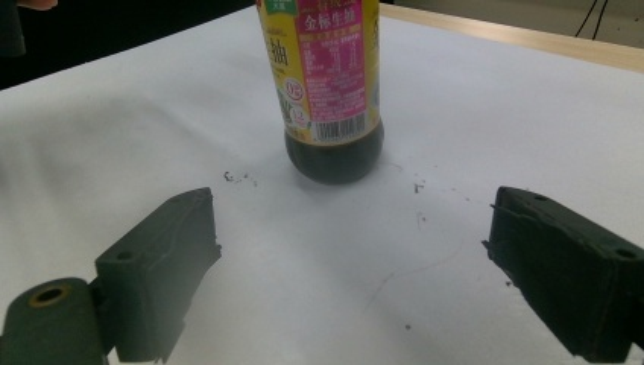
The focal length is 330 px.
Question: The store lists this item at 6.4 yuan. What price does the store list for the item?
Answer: The store lists it at 6.4 yuan.

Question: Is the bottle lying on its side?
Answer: No, it isn't.

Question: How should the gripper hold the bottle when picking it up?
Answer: Grip both sides firmly and keep it upright.

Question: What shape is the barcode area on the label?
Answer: The barcode area is rectangular.

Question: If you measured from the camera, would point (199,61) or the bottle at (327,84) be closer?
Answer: bottle at (327,84)

